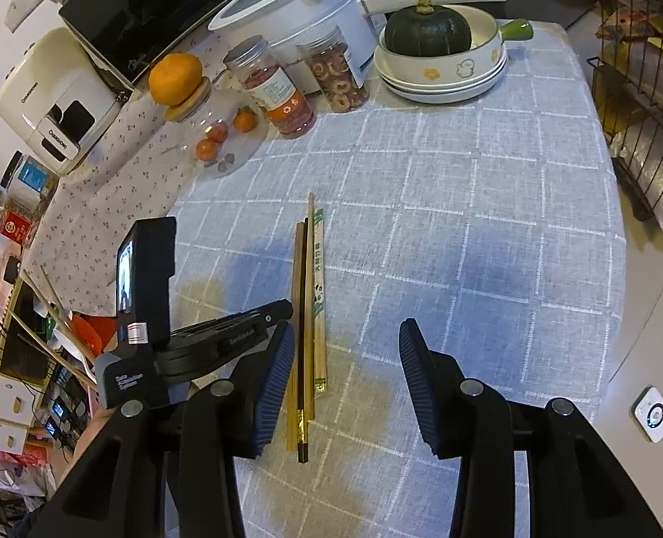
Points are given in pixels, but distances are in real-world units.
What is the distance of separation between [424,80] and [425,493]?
1.308 feet

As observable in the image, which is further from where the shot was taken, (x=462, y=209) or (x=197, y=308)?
(x=197, y=308)

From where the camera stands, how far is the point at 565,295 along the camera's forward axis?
201 millimetres

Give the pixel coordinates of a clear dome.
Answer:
(221, 136)

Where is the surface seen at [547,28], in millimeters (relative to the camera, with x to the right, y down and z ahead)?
(337, -378, 289)

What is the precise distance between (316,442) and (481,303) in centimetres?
18.7

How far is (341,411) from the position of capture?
25.1 cm

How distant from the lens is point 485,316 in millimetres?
228

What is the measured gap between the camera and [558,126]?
0.806ft

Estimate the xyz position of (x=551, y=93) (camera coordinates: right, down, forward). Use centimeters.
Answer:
(26.1, -20.7, 26.0)

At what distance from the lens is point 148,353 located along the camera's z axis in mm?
153

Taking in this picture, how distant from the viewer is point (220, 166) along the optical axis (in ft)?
1.50

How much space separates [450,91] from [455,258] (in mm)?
189

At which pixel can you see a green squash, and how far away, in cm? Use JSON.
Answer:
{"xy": [429, 34], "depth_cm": 24.7}

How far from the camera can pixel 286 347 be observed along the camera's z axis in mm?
115

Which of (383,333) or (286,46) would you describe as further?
(286,46)

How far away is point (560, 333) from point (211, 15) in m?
0.73

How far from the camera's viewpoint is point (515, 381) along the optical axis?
200 millimetres

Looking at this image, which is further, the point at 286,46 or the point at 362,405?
the point at 286,46
